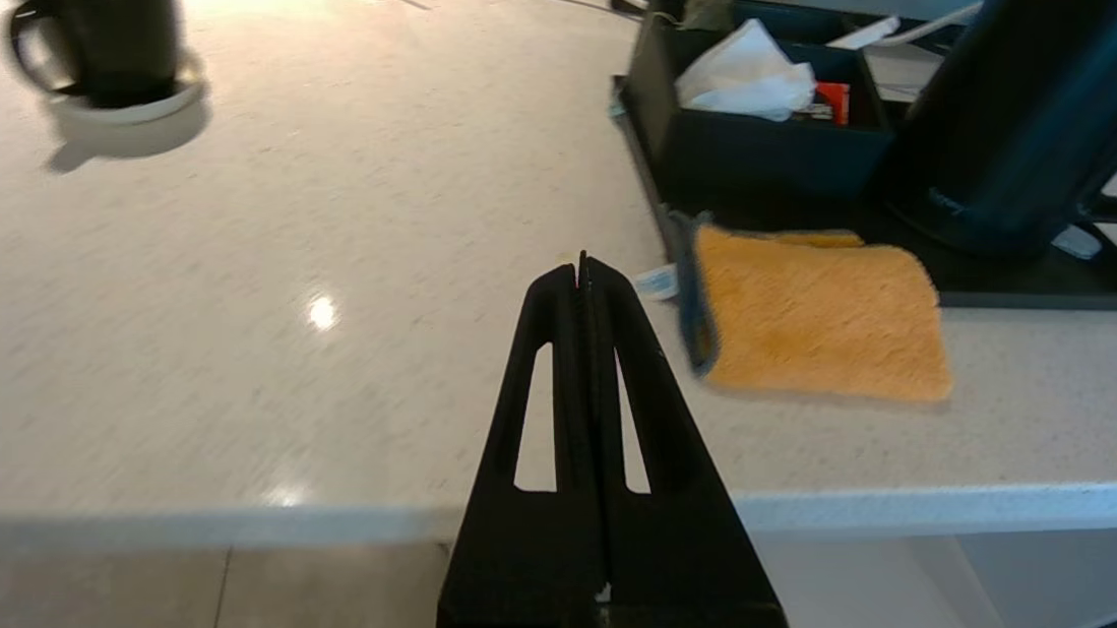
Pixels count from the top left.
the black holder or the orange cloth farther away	black holder
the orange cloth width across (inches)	6.3
